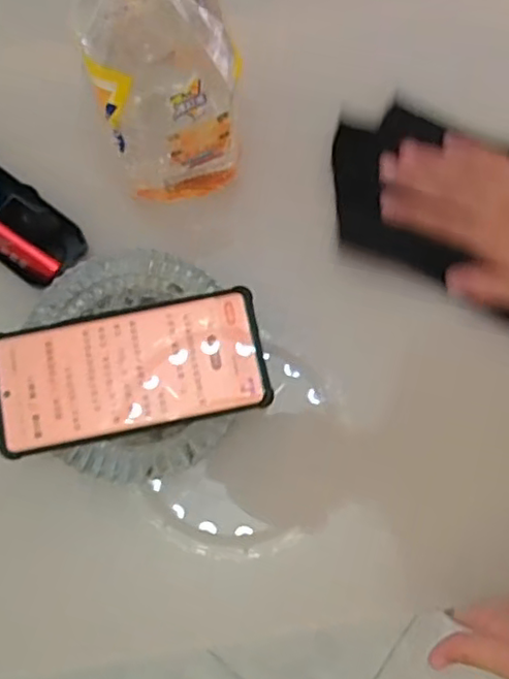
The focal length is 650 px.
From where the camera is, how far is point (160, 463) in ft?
1.319

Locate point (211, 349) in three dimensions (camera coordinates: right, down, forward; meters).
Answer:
(-0.027, 0.006, 0.407)

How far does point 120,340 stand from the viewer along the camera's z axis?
1.325ft

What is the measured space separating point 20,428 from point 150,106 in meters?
0.237

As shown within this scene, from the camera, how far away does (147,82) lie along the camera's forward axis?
1.449ft

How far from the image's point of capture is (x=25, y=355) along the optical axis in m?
0.398

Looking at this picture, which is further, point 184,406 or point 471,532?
point 471,532

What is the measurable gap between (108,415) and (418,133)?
0.299 metres

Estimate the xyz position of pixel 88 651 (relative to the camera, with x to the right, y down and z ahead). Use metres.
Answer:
(-0.210, 0.392, 0.826)

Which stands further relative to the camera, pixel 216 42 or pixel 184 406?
pixel 184 406

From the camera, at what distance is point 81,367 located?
0.400m

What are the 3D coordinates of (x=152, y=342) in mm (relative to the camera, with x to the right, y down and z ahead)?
(-64, 1, 404)

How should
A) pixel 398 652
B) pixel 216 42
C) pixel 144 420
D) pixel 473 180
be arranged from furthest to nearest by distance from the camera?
pixel 398 652
pixel 473 180
pixel 144 420
pixel 216 42

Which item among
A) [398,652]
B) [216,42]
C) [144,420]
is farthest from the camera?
[398,652]

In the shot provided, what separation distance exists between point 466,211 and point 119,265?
24.1cm

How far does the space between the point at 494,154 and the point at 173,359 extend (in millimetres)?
274

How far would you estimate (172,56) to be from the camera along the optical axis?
43.2 centimetres

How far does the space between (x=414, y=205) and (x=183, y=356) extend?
19.4cm

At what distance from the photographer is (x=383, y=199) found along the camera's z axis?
460 millimetres

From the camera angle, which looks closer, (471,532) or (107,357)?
(107,357)

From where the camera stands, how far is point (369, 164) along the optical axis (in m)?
0.465

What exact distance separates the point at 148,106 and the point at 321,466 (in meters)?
0.609

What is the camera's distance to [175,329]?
40.7 centimetres
